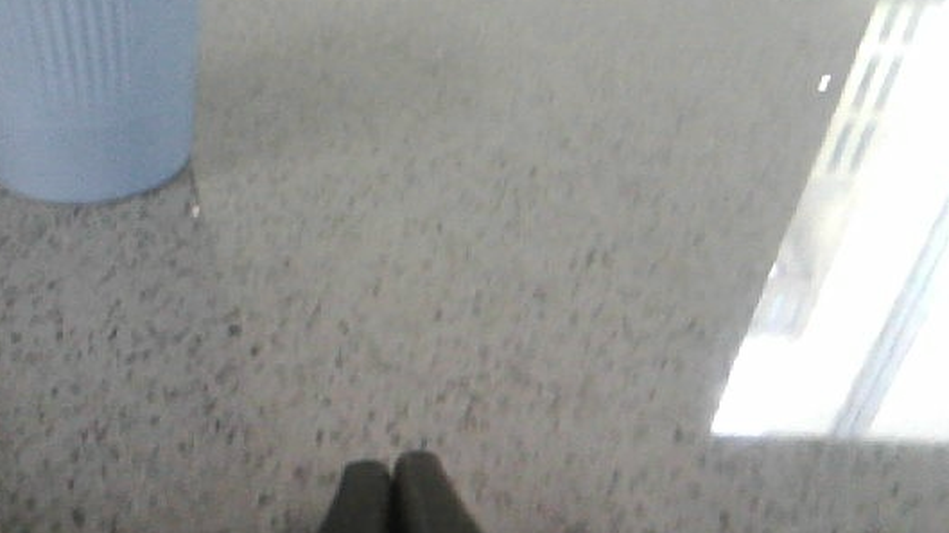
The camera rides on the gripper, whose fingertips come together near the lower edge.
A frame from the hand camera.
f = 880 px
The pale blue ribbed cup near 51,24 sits 15.1 centimetres from the gripper's fingertips.
